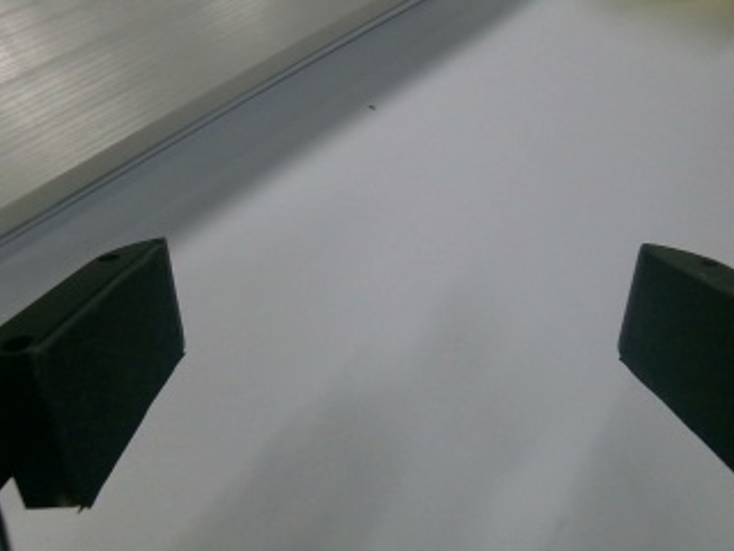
<question>Give me the depth of the spot at (508, 421). Answer in inches.</question>
<answer>Approximately 5.7 inches.</answer>
<question>distance from camera to the spot at (581, 306)? Answer in inches.</question>
<answer>Approximately 6.6 inches.</answer>
<question>the spot at (686, 102) vs the spot at (12, 109), which is further away</question>
<answer>The spot at (686, 102).</answer>
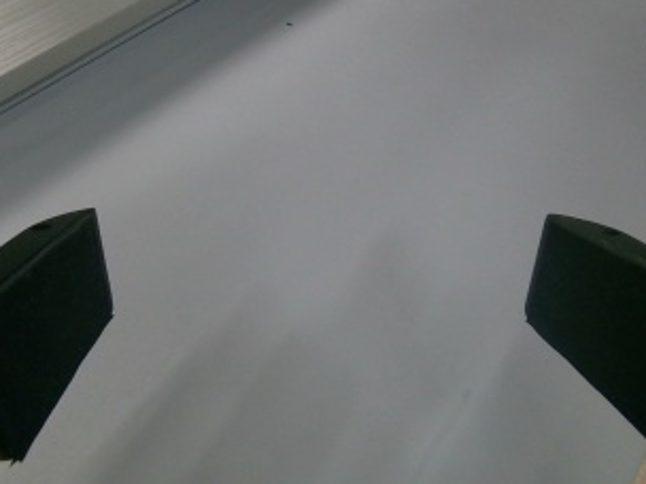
<question>Give me the depth of the spot at (451, 85). Answer in inches.</question>
<answer>Approximately 8.1 inches.</answer>
<question>distance from camera to the spot at (105, 344)? Answer in inches.</question>
<answer>Approximately 5.2 inches.</answer>
<question>the spot at (134, 287) vs the spot at (292, 209), which is further away</question>
<answer>The spot at (292, 209).</answer>
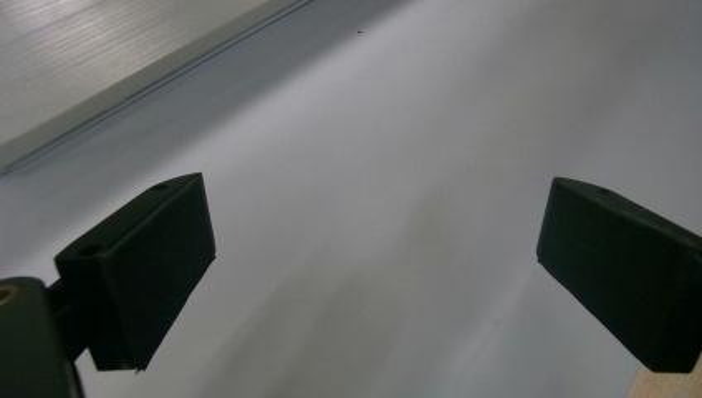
<question>Give me the depth of the spot at (5, 171). Answer in inches.</question>
<answer>Approximately 6.1 inches.</answer>
<question>distance from camera to the spot at (158, 35)? Answer in inches.</question>
<answer>Approximately 7.4 inches.</answer>
<question>the spot at (507, 163) vs the spot at (583, 50), which is further away</question>
<answer>The spot at (583, 50).</answer>
